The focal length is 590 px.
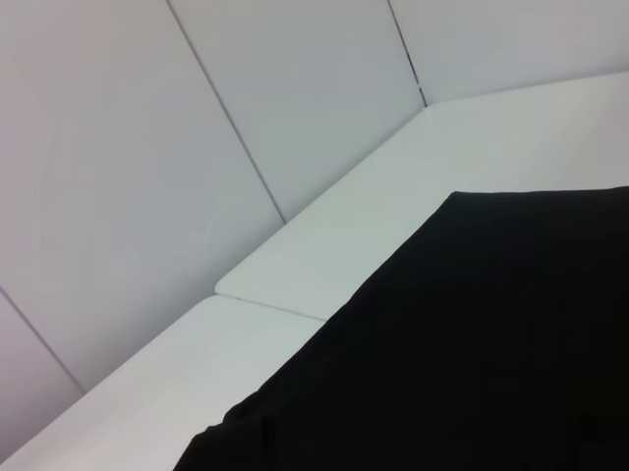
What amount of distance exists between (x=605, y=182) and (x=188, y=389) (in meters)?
0.510

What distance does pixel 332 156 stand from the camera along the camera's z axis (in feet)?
3.328

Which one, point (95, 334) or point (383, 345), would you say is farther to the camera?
point (95, 334)

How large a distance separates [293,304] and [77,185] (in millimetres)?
326

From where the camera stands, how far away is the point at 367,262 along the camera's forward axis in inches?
28.71

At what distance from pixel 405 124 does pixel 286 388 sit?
25.88 inches

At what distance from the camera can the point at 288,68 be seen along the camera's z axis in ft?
3.070

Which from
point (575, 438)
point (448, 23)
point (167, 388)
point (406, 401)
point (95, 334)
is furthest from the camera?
point (448, 23)

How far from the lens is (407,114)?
1.100m

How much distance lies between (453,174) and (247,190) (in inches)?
12.41

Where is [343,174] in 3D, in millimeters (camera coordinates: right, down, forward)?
(40, -110, 1031)

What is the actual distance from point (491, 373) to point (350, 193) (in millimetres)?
500

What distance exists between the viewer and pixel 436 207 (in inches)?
30.34

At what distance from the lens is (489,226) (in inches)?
26.28

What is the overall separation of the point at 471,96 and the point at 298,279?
50.8 centimetres

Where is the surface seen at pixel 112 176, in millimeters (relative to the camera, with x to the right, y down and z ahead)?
(-279, -83, 805)

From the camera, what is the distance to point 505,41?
943mm

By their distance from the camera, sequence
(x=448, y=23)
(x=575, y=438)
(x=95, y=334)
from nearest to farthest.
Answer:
(x=575, y=438) → (x=95, y=334) → (x=448, y=23)

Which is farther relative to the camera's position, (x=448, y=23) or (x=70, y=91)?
(x=448, y=23)

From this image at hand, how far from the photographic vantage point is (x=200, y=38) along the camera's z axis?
844mm

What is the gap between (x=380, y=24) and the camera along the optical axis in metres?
1.031

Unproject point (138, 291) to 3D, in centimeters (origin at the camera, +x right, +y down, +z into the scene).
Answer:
(-25.9, 7.8, 85.2)
